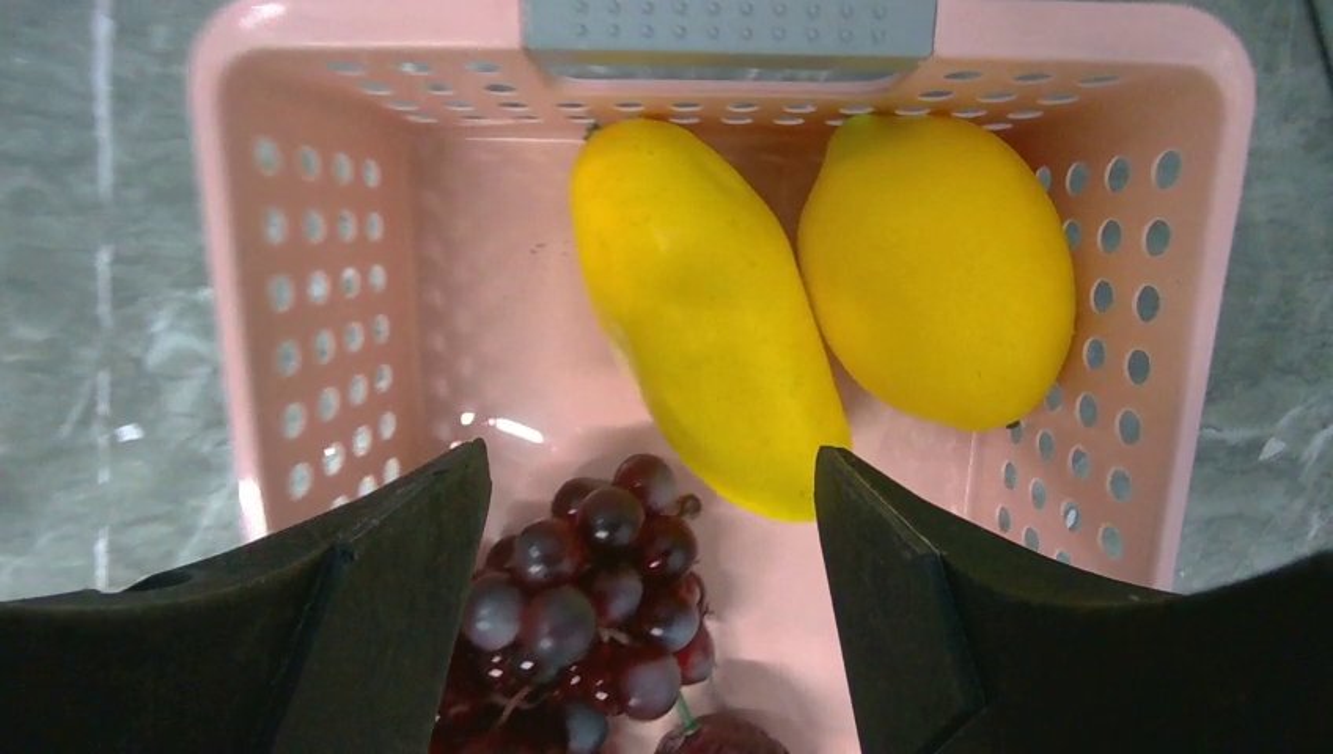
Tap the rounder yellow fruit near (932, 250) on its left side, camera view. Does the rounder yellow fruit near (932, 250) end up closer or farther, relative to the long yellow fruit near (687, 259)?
Farther
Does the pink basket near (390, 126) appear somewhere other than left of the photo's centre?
No
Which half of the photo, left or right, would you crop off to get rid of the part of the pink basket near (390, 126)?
Left
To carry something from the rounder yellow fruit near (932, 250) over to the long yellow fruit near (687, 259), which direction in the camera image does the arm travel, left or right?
Left
